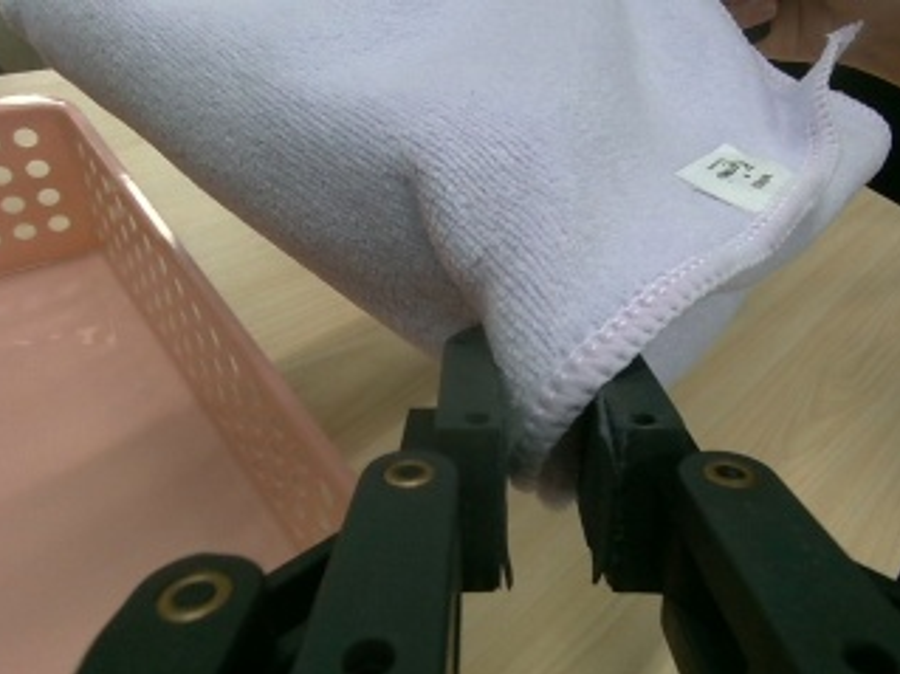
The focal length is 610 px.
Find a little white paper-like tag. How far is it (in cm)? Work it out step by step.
Position in the image: (737, 179)
Opposite edges: (695, 161), (782, 195)
Apparent size = sqrt((782 - 695)**2 + (195 - 161)**2) = 93 px
Physical size ~ 1.8 cm
Distance from the camera = focal length * physical size / apparent size = 610 * 1.8 / 93 = 11.8 cm
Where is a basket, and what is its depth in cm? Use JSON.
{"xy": [49, 421], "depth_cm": 26.2}
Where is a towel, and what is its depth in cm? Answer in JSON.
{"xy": [472, 170], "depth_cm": 9.7}
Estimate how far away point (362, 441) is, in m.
0.289
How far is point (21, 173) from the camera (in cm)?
28.7
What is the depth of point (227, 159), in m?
0.128
